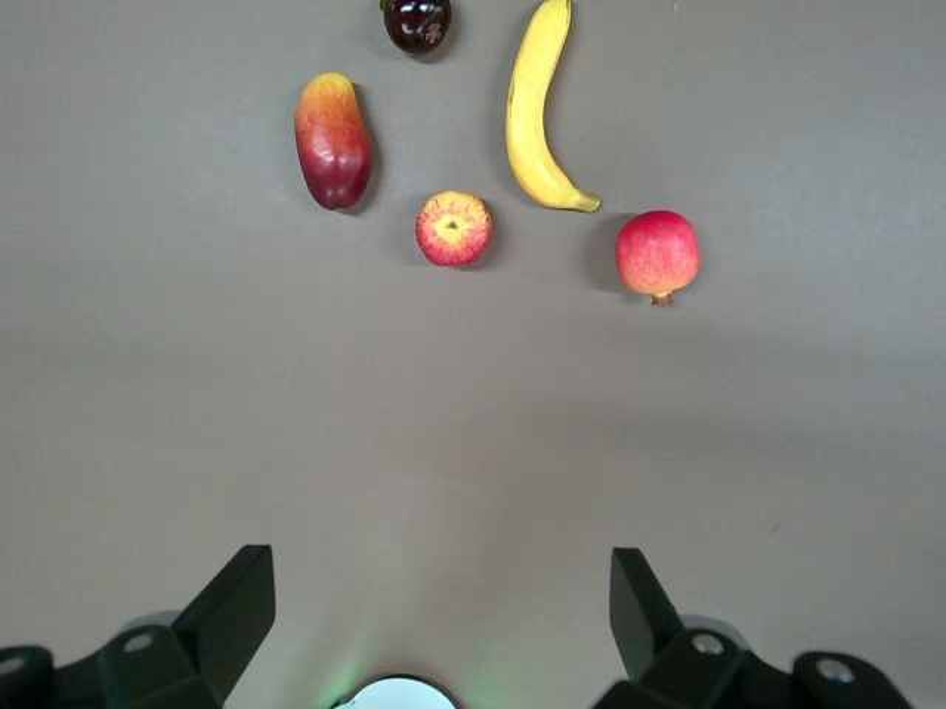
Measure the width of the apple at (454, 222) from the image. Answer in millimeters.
About 68 mm.

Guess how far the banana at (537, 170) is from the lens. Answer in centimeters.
Close to 52.6 cm.

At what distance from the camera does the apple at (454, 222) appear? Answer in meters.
I'd say 0.515 m.

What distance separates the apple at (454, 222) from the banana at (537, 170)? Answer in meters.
Best guess: 0.092 m.

